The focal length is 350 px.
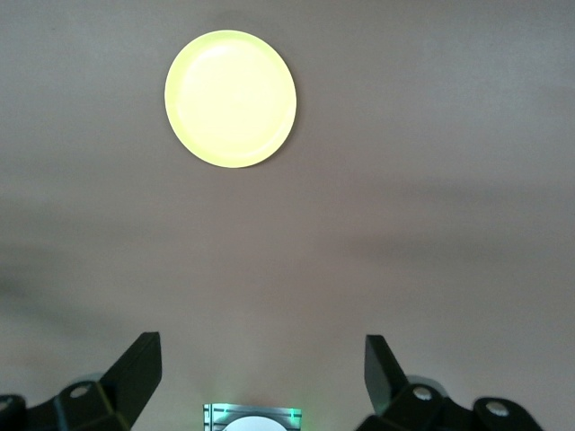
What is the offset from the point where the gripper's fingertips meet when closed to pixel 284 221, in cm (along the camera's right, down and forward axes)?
(0.2, -5.3, 39.9)

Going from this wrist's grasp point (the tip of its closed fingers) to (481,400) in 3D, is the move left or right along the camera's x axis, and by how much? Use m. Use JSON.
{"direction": "right", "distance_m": 0.067}

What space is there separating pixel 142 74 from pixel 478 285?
0.634 metres

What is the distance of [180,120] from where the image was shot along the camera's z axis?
19.97 inches

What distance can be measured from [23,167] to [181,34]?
12.85 inches

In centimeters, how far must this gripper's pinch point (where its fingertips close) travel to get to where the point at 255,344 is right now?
50.8

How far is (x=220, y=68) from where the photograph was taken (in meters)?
0.487

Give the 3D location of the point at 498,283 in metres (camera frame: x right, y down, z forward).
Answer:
(0.357, 0.114, 0.591)

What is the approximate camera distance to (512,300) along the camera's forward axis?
60.0 centimetres

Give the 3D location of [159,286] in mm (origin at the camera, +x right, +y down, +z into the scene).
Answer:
(-227, 122, 604)

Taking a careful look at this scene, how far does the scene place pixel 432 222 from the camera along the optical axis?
559mm

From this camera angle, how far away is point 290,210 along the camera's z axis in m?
0.557

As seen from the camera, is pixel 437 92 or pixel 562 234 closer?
pixel 437 92

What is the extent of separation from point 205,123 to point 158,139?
0.079 meters

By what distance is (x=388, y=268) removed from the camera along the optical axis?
1.922ft

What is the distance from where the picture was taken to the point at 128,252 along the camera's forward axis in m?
0.585

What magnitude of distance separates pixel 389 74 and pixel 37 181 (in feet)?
1.859

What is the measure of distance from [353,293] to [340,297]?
2.5 centimetres

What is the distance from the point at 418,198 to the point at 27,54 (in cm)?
61.4

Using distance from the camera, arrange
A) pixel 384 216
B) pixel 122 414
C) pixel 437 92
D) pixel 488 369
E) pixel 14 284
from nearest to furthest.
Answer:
pixel 122 414, pixel 437 92, pixel 384 216, pixel 14 284, pixel 488 369

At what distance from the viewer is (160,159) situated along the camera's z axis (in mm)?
535

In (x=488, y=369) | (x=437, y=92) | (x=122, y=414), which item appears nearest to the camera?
(x=122, y=414)

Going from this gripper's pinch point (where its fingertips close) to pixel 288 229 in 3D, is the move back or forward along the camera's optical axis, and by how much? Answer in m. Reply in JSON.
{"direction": "forward", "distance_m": 0.403}

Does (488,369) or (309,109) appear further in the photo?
(488,369)

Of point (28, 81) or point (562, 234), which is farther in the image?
point (562, 234)

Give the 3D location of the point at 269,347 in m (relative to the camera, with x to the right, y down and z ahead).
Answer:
(-0.038, 0.242, 0.640)

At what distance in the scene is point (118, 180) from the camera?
54.6 cm
